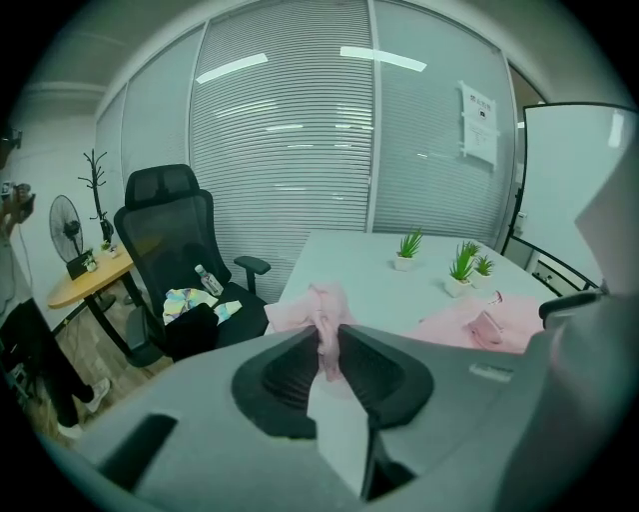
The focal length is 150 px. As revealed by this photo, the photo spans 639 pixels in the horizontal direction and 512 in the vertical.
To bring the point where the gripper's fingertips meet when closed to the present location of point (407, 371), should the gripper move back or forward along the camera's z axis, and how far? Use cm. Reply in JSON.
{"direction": "back", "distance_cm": 6.2}

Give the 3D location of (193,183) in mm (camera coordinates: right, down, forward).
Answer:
(-633, -338, 557)

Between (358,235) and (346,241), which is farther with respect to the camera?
(358,235)

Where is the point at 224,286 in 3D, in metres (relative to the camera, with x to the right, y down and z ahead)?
(-0.607, 0.203, 0.810)

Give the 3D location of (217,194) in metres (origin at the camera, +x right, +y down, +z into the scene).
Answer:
(-0.645, -0.355, 0.767)

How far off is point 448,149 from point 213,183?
1.374 m

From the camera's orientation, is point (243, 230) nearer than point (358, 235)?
No

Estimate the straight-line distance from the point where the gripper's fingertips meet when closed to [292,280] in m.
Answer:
0.285

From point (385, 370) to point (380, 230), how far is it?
83.2 cm

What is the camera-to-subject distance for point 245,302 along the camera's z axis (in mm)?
701

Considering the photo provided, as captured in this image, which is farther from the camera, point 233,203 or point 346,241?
point 233,203

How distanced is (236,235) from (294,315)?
932mm

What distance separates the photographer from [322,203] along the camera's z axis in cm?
77.1

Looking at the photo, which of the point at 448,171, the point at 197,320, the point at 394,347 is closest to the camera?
the point at 394,347

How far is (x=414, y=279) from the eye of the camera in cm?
37.9

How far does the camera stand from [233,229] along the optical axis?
2.811 feet

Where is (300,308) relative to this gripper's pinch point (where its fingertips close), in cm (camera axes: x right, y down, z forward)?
(-2.8, -0.6, 1.4)

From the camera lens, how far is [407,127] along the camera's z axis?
0.577m

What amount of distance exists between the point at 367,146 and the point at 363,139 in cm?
4.0

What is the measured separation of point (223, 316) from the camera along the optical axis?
60.0 centimetres

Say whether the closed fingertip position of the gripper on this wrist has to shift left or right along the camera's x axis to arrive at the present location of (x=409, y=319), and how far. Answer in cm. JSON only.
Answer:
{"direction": "right", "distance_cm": 16.0}

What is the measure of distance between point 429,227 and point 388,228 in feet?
0.875

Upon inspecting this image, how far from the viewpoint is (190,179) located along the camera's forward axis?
0.537 metres

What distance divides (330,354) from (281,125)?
2.958ft

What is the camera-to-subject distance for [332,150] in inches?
25.80

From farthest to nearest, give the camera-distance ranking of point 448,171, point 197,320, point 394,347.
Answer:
point 448,171
point 197,320
point 394,347

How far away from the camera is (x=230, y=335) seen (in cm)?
52.1
